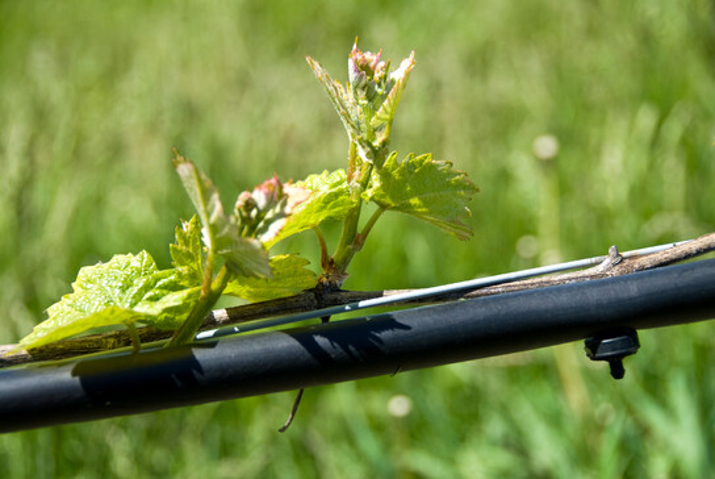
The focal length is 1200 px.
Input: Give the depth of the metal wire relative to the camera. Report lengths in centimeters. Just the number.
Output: 36.5
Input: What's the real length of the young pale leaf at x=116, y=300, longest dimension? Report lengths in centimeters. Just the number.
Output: 5.5
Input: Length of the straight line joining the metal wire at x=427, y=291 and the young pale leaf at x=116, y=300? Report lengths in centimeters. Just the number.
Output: 9.4
